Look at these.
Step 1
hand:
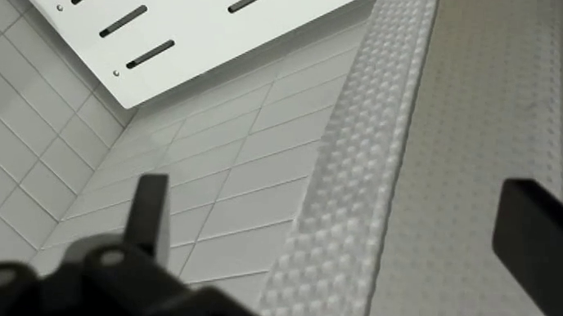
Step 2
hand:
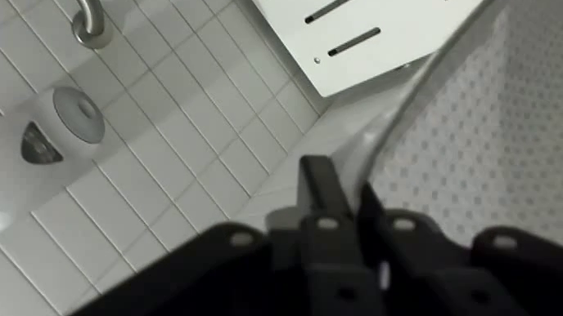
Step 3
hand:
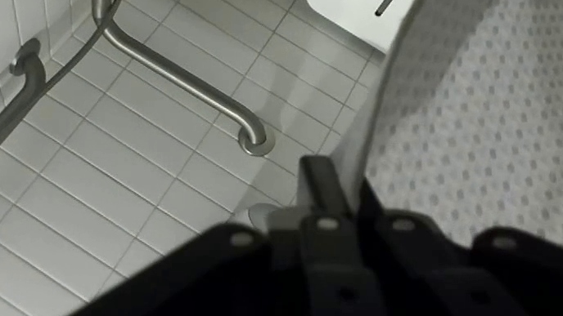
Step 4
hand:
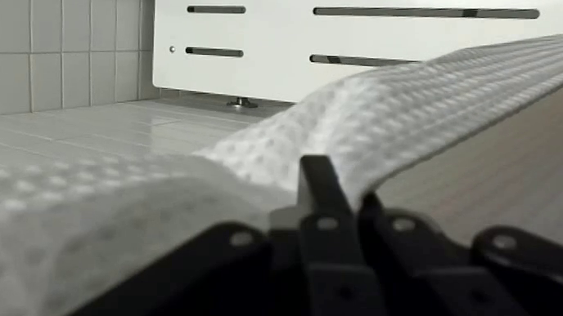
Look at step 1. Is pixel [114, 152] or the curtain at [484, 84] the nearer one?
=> the curtain at [484, 84]
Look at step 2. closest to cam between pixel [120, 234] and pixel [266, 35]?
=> pixel [120, 234]
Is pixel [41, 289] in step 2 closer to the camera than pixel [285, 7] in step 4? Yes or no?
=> yes
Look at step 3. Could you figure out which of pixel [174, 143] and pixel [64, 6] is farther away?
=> pixel [174, 143]
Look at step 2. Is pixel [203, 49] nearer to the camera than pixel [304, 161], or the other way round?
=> pixel [304, 161]
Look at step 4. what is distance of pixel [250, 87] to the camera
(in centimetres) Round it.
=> 125 cm
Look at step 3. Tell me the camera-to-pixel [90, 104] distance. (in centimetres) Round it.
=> 123 cm
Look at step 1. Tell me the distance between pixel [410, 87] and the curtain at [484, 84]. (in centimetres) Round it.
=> 9 cm
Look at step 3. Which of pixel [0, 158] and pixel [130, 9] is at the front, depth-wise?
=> pixel [0, 158]
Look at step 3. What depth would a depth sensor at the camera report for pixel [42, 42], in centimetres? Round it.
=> 109 cm
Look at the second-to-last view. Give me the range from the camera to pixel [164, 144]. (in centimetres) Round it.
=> 126 cm
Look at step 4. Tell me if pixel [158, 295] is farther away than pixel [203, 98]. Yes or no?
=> no
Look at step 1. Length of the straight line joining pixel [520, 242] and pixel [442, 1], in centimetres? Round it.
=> 29 cm
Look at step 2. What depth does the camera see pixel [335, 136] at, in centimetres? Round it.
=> 130 cm
